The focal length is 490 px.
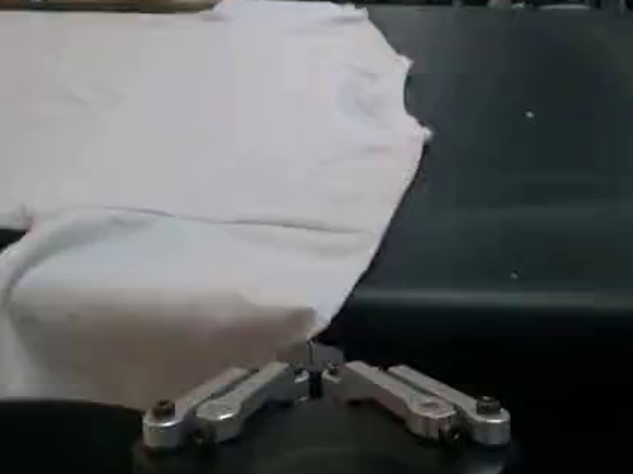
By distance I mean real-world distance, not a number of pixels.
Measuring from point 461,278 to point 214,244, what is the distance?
141mm

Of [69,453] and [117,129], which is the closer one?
[69,453]

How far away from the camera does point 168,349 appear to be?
0.248 m

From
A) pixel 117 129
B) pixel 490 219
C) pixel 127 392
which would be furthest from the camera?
pixel 117 129

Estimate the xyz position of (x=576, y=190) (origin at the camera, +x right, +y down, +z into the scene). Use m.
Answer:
(0.184, -0.033, 0.356)

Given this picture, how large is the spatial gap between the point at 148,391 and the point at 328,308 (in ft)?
0.347

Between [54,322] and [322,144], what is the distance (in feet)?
0.754

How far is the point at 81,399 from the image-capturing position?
0.259 m

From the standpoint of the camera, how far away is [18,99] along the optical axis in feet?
1.429

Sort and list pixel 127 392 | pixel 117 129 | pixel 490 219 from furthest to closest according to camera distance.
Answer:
pixel 117 129 > pixel 490 219 > pixel 127 392

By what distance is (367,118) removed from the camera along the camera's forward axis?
0.423 m

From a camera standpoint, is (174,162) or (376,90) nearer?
(174,162)

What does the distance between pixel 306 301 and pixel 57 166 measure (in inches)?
8.86

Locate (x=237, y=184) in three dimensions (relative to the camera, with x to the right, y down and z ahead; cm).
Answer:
(-5.5, -3.6, 33.6)

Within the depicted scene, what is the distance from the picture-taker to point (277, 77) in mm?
492

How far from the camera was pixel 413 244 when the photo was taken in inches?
11.88

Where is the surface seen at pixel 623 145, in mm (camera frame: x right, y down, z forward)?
(250, -74, 411)

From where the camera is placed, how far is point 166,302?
0.806 ft

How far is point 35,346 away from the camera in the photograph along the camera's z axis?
247mm

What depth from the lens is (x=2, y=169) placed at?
0.342 meters

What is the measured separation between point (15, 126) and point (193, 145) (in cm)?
16.1

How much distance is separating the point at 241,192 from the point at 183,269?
0.088 m

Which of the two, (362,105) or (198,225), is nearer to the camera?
(198,225)
